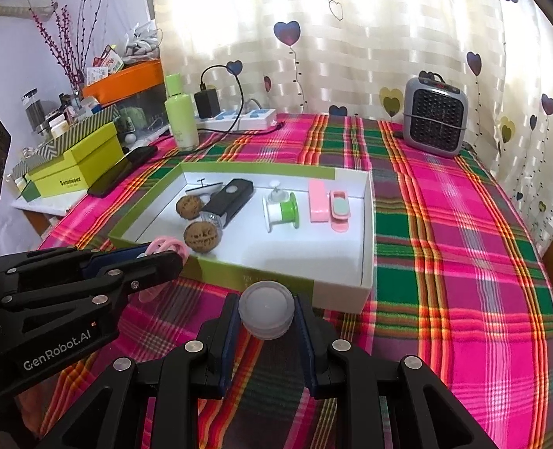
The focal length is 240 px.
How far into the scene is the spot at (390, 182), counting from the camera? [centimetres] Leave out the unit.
28.5
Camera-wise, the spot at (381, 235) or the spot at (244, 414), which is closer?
spot at (244, 414)
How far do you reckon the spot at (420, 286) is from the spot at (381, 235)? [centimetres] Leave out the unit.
6.6
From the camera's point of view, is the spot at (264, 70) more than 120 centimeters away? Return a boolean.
false
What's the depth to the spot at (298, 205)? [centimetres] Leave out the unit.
25.9
